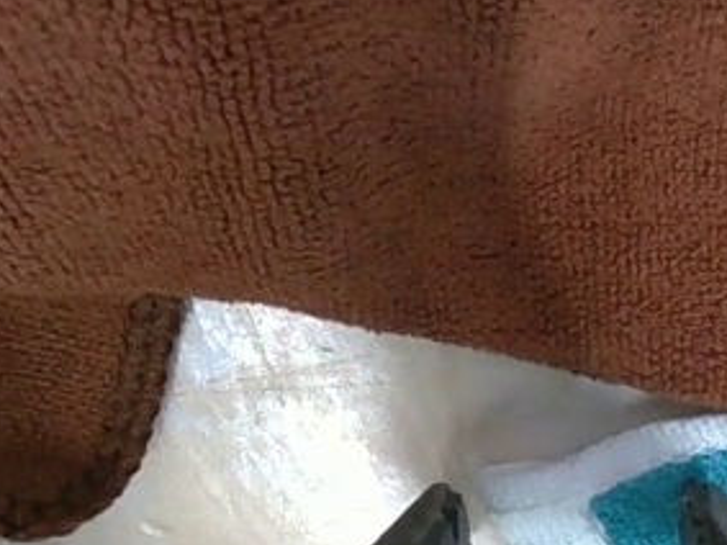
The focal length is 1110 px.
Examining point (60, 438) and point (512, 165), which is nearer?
point (512, 165)

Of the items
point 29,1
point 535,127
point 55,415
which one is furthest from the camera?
point 55,415

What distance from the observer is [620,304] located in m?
0.12

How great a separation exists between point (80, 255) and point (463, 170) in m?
0.04

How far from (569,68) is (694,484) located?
0.06 meters

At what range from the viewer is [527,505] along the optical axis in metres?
0.15

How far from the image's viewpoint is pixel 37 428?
0.15 meters

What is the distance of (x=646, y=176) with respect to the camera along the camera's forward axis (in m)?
0.12

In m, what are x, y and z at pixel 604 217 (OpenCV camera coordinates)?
(0.026, -0.006, 0.119)

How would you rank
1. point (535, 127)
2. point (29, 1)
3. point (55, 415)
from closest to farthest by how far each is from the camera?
point (29, 1)
point (535, 127)
point (55, 415)

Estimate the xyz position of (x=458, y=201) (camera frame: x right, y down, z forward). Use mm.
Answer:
(11, -7, 120)

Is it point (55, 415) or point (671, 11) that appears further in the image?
point (55, 415)

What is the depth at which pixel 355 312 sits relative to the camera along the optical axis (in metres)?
0.12

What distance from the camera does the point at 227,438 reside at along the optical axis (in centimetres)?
15.0

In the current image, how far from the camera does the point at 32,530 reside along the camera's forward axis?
0.15 m

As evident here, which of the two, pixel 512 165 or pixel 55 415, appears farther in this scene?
pixel 55 415

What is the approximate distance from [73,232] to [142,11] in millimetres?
27

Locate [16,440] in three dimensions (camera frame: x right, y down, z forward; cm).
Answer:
(-4.3, 2.2, 15.0)

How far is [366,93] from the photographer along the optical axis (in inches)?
3.99

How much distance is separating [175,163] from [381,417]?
0.05 meters

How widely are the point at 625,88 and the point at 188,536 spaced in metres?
0.09

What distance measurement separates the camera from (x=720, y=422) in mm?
131

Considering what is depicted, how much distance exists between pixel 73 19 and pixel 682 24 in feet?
0.18
